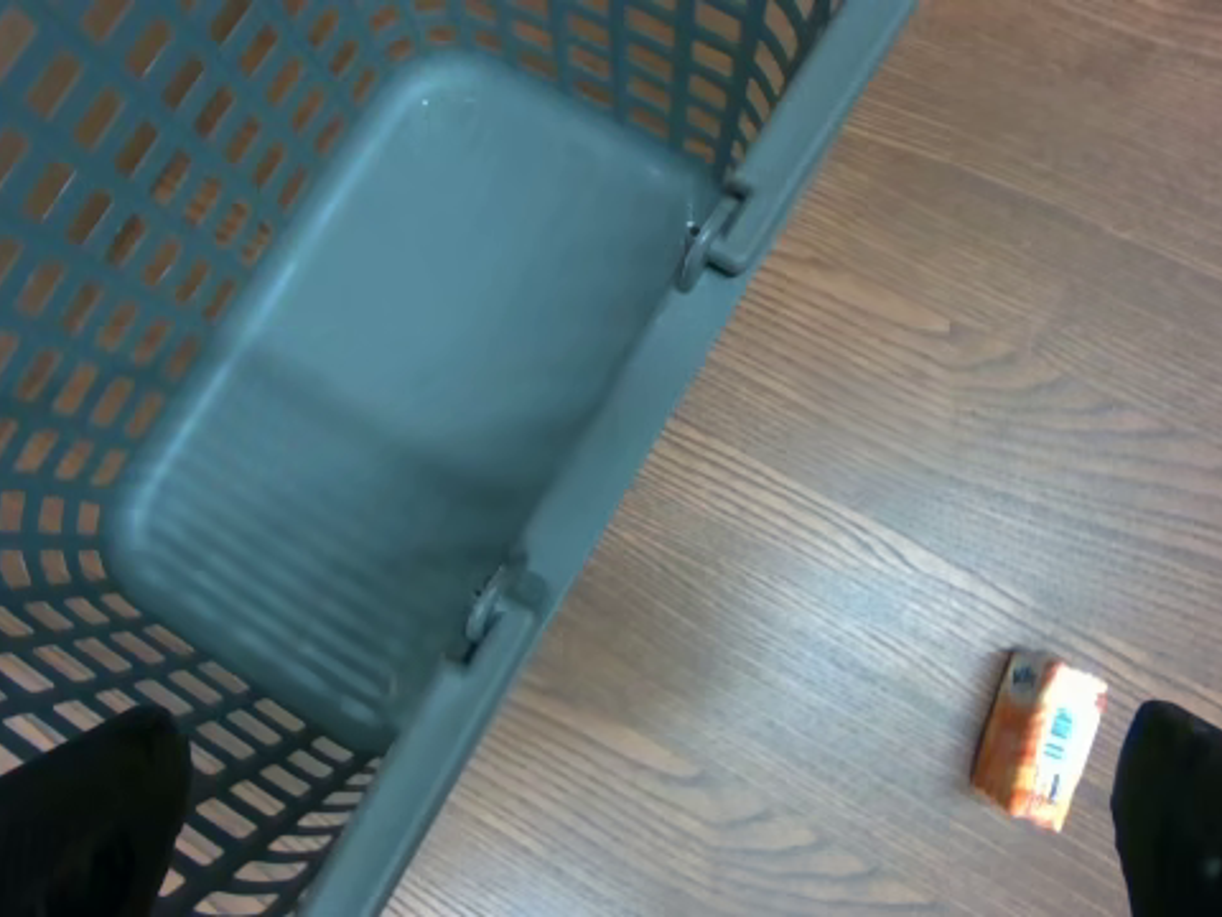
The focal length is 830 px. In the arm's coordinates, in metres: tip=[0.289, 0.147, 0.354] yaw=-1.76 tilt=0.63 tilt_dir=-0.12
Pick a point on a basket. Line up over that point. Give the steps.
Basket: pixel (281, 268)
Spot straight below the gripper: (657, 637)
Offset right in the picture: about -0.216 m
Offset up in the picture: about 0.203 m
Picture right, in the arm's axes = (cos(yaw), sin(yaw)) = (cos(-1.76), sin(-1.76)) = (-0.188, -0.982)
Picture up, in the arm's axes = (-sin(yaw), cos(yaw)) = (0.982, -0.188)
Move = offset right * picture right + offset up * picture up = -0.216 * (-0.188, -0.982) + 0.203 * (0.982, -0.188) = (0.240, 0.174) m
New position = tip + move = (0.289, 0.147) + (0.240, 0.174) = (0.529, 0.321) m
Length of the move = sqrt(0.240^2 + 0.174^2) = 0.296 m
Lined up before the move (within 0.02 m)? 0.296 >= 0.02, so no
